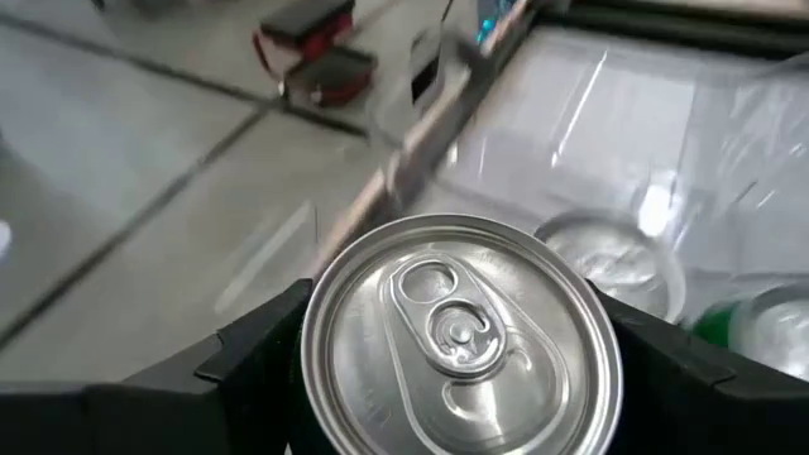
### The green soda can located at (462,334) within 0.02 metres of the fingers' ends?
no

